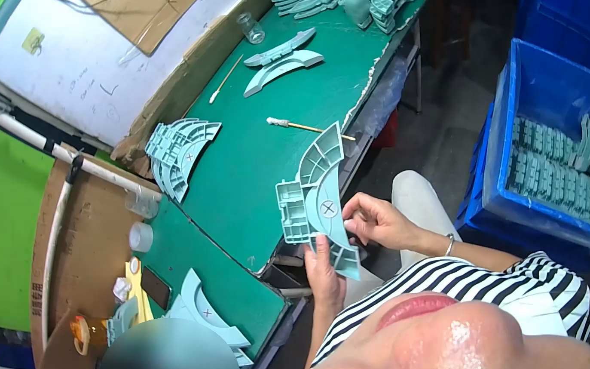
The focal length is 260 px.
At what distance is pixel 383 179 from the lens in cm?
123.1

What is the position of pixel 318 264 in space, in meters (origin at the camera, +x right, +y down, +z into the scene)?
(0.036, 0.125, 0.399)

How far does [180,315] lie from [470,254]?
0.652 meters

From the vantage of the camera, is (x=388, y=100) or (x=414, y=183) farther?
(x=388, y=100)

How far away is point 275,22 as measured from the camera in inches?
32.92

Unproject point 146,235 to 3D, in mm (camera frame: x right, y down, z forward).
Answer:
(-479, 153, 736)

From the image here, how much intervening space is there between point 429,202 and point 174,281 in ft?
2.474

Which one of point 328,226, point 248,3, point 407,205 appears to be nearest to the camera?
point 328,226

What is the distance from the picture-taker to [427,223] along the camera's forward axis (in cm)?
60.7

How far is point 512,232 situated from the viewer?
0.607m

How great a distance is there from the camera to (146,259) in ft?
2.460

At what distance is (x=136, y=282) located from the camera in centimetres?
72.8

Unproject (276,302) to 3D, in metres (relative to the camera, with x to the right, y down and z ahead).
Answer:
(-0.045, 0.251, 0.527)

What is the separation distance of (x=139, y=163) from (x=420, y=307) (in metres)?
0.873

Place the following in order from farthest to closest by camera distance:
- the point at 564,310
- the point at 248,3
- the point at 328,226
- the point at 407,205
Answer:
1. the point at 248,3
2. the point at 407,205
3. the point at 328,226
4. the point at 564,310

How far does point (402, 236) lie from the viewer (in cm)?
35.3

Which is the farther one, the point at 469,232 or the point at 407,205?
the point at 469,232

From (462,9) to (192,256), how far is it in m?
1.777

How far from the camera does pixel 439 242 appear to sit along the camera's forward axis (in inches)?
13.70

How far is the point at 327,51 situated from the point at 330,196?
495 millimetres

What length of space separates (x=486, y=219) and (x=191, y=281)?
0.896 meters

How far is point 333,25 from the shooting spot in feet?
2.391
